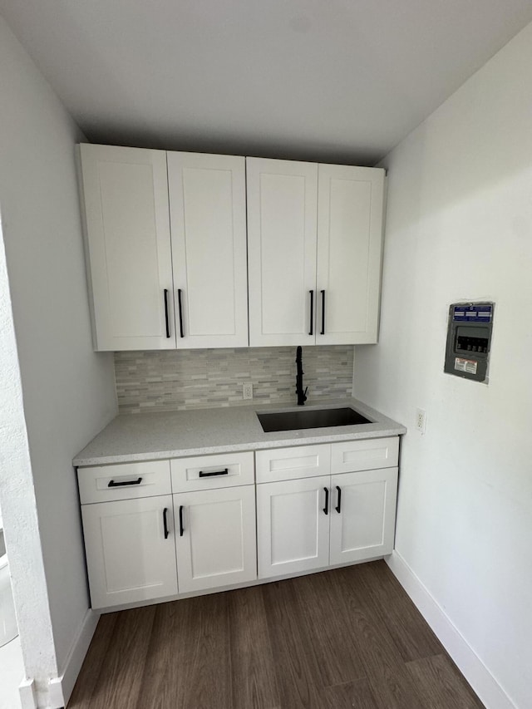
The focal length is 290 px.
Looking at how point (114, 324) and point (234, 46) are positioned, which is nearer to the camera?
point (234, 46)

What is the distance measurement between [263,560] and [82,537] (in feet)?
3.01

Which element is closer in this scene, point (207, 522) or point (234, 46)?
point (234, 46)

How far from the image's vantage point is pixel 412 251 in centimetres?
153

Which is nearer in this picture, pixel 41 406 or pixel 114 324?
pixel 41 406

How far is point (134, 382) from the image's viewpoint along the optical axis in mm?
1898

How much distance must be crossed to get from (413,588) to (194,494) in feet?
4.17

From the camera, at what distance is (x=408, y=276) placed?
157cm

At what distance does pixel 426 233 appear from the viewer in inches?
56.3

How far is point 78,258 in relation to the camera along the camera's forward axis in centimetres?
141

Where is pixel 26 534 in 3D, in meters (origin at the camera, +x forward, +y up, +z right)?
(1.02, -0.63, -0.84)

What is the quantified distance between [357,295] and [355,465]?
1.00 metres

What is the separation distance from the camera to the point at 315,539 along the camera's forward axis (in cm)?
162

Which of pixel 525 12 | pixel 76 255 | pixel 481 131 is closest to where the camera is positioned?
pixel 525 12

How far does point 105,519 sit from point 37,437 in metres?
0.59

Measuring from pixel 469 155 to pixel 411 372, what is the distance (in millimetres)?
986

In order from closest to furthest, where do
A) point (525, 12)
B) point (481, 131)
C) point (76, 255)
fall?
point (525, 12)
point (481, 131)
point (76, 255)

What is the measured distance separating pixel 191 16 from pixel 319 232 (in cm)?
100

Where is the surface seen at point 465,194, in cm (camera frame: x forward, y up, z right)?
(121, 67, 83)

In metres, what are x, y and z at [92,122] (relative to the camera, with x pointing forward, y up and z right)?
(1.42, 1.14, -0.85)

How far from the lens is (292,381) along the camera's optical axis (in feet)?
6.91

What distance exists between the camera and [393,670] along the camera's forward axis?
123 centimetres

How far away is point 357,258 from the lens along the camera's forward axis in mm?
1745
